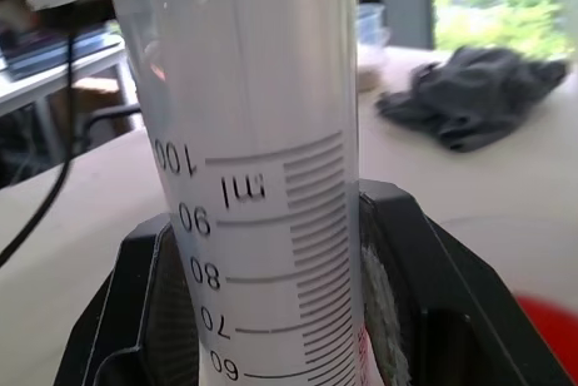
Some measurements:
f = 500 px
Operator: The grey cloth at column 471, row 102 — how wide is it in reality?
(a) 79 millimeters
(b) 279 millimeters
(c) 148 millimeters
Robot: c
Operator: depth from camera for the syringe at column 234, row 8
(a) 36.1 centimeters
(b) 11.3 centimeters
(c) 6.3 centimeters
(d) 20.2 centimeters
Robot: c
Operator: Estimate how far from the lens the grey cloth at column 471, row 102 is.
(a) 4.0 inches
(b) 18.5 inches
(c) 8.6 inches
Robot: b
